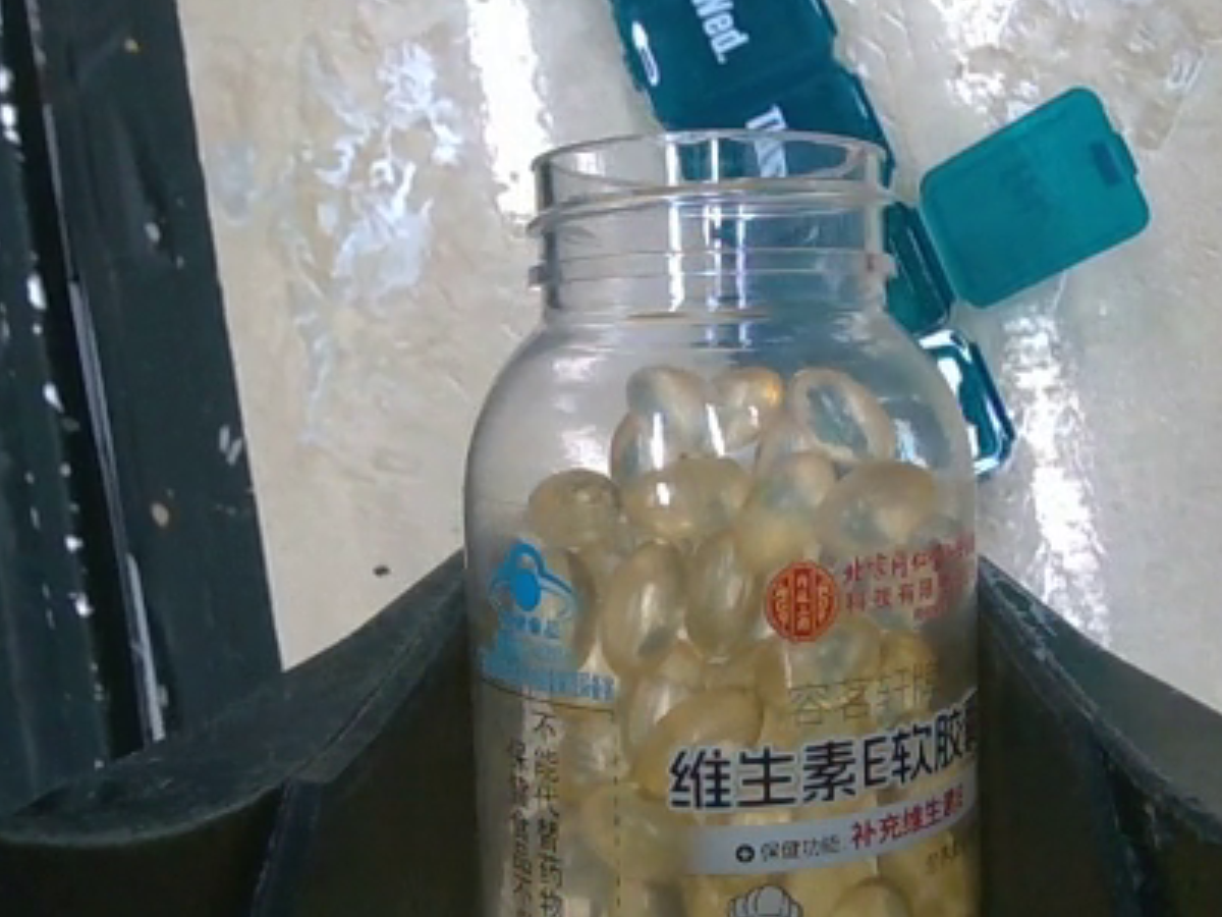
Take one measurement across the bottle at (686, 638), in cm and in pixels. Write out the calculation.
Actual size ~ 4.6 cm
Endpoints: (474, 642), (972, 634)
Size in the image = sqrt((972 - 474)**2 + (642 - 634)**2) = 498 px
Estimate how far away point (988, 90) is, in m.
0.253
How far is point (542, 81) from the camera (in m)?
0.264
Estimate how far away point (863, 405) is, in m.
0.106
